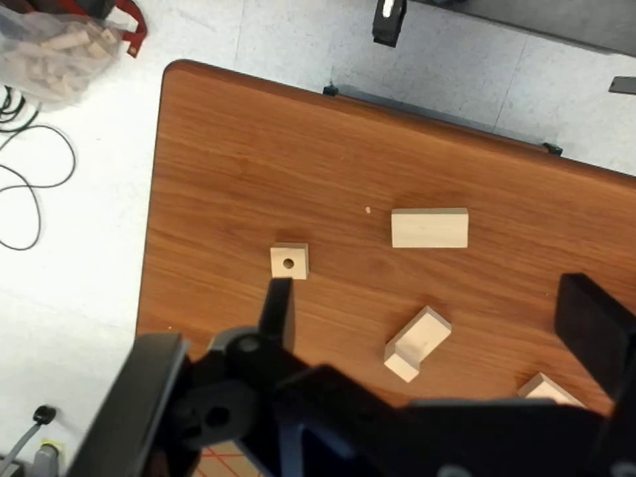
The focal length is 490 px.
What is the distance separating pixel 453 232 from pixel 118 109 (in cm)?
107.9

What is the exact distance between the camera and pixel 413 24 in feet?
3.404

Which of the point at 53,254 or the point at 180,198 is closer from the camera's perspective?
the point at 180,198

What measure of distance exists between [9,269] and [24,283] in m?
0.057

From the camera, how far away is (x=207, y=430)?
114mm

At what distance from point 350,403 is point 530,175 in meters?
0.336

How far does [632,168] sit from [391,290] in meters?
0.920

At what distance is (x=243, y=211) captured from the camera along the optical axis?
42.7cm

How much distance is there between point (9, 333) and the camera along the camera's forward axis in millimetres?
1546

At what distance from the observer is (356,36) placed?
1.068 meters

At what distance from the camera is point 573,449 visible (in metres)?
0.082

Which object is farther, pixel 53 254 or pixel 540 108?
pixel 53 254

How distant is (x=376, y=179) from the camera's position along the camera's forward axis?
39.6cm

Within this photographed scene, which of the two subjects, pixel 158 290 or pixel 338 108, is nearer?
pixel 338 108

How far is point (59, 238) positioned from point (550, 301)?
1334 millimetres

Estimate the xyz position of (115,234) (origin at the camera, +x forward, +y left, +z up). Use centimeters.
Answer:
(134.6, 54.4, 1.2)

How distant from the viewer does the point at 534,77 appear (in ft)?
3.370

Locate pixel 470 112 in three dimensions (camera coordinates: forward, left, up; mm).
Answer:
(1077, -342, 283)

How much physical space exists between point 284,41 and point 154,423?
111.9cm

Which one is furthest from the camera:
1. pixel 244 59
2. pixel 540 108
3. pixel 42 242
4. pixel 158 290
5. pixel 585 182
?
pixel 42 242

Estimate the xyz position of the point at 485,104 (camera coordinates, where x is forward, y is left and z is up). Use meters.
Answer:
(1.064, -0.373, 0.299)

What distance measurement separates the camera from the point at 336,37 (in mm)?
1076

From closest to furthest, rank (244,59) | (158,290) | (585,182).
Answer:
1. (585,182)
2. (158,290)
3. (244,59)
